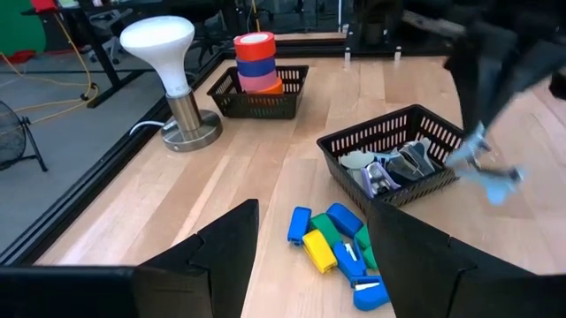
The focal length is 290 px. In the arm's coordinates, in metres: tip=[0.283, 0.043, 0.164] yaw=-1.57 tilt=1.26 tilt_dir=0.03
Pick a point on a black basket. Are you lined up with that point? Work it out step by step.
Black basket: pixel (240, 105)
Spot straight below the gripper: below the picture
Offset right in the picture ≈ -0.097 m
Offset up in the picture ≈ 0.361 m
Picture right, in the arm's axes = (cos(yaw), sin(yaw)) = (cos(-1.57), sin(-1.57)) = (0.001, -1.000)
Picture up, in the arm's axes = (-sin(yaw), cos(yaw)) = (1.000, 0.001)
Move = offset right × picture right + offset up × picture up = -0.097 × (0.001, -1.000) + 0.361 × (1.000, 0.001) = (0.361, 0.097) m
New position = tip + move = (0.283, 0.043) + (0.361, 0.097) = (0.644, 0.140) m
Distance to move = √(0.361² + 0.097²) = 0.374 m
Lined up (within 0.02 m)? 0.374 ≥ 0.02, so no
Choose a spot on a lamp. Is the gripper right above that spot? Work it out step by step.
Lamp: pixel (156, 39)
Spot straight below the gripper: below the picture
Offset right in the picture ≈ -0.173 m
Offset up in the picture ≈ 0.299 m
Picture right, in the arm's axes = (cos(yaw), sin(yaw)) = (cos(-1.57), sin(-1.57)) = (0.001, -1.000)
Picture up, in the arm's axes = (-sin(yaw), cos(yaw)) = (1.000, 0.001)
Move = offset right × picture right + offset up × picture up = -0.173 × (0.001, -1.000) + 0.299 × (1.000, 0.001) = (0.299, 0.173) m
New position = tip + move = (0.283, 0.043) + (0.299, 0.173) = (0.582, 0.216) m
Distance to move = √(0.299² + 0.173²) = 0.345 m
Lined up (within 0.02 m)? 0.345 ≥ 0.02, so no
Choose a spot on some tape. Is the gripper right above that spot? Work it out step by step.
Tape: pixel (254, 44)
Spot straight below the gripper: below the picture
Offset right in the picture ≈ -0.060 m
Offset up in the picture ≈ 0.363 m
Picture right, in the arm's axes = (cos(yaw), sin(yaw)) = (cos(-1.57), sin(-1.57)) = (0.001, -1.000)
Picture up, in the arm's axes = (-sin(yaw), cos(yaw)) = (1.000, 0.001)
Move = offset right × picture right + offset up × picture up = -0.060 × (0.001, -1.000) + 0.363 × (1.000, 0.001) = (0.363, 0.060) m
New position = tip + move = (0.283, 0.043) + (0.363, 0.060) = (0.646, 0.103) m
Distance to move = √(0.363² + 0.060²) = 0.368 m
Lined up (within 0.02 m)? 0.368 ≥ 0.02, so no
